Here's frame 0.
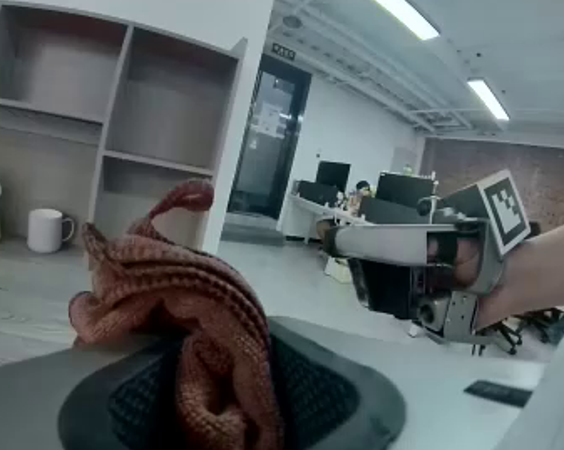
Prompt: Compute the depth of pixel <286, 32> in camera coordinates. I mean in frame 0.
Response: approx. 2825 mm

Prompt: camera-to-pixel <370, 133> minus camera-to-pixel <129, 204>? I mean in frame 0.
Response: approx. 3653 mm

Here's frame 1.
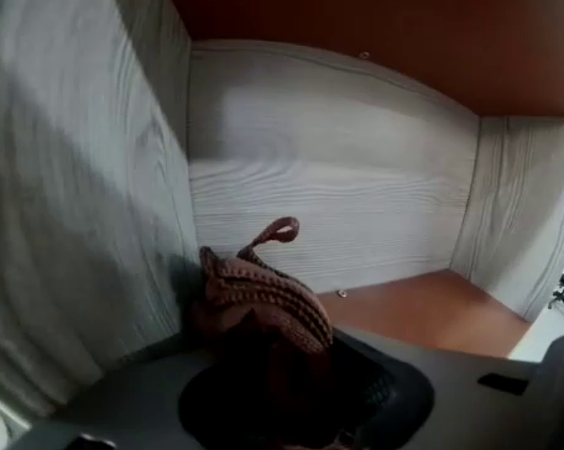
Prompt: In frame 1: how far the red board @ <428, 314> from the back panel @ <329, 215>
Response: approx. 134 mm

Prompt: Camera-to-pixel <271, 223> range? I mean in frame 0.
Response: approx. 3755 mm

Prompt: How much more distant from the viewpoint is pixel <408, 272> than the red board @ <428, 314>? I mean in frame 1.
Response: approx. 59 mm

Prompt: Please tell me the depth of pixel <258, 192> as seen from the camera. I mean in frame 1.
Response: approx. 138 mm

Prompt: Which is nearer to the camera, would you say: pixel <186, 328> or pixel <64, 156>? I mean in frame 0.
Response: pixel <186, 328>

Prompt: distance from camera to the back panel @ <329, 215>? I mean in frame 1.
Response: approx. 153 mm

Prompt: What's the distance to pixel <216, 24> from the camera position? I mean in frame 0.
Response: approx. 557 mm

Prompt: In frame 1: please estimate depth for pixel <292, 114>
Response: approx. 123 mm

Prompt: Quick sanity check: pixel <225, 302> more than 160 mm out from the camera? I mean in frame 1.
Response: no

